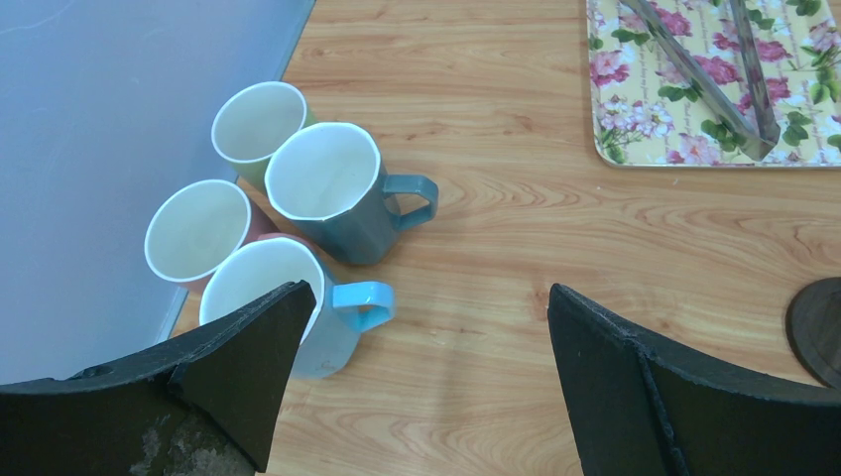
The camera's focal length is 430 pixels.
Q1. distance left right from fingers to the mug at (x=331, y=187)? Answer in a sentence.
A1. The horizontal offset in the image from the tool tip to the mug at (x=331, y=187) is 3.1in left.

Q2. In 3D, how far are the fingertips from the dark coaster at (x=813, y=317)? Answer in a sentence.
A2. The distance from the fingertips to the dark coaster is 12.5in.

